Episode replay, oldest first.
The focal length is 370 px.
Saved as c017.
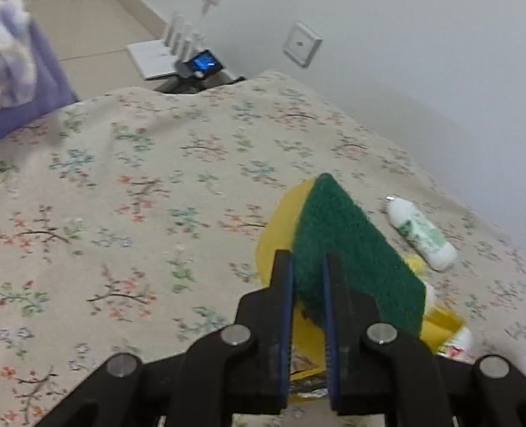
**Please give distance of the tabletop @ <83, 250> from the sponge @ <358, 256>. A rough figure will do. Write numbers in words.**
nine inches

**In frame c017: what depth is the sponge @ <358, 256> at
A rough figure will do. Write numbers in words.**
five inches

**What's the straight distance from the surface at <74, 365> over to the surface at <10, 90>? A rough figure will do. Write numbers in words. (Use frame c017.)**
nine inches

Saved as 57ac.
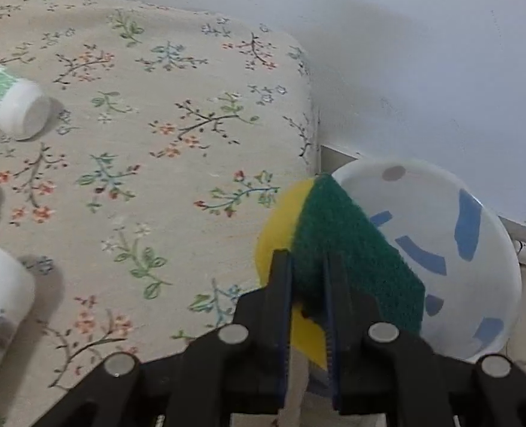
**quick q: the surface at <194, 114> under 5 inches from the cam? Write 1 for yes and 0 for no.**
0

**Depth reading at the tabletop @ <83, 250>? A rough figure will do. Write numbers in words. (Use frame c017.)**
eleven inches

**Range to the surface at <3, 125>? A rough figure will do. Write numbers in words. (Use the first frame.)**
eleven inches

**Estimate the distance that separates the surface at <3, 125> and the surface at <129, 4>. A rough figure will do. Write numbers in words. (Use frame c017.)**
fifty-two inches

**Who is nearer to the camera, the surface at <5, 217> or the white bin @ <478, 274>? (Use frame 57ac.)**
the surface at <5, 217>

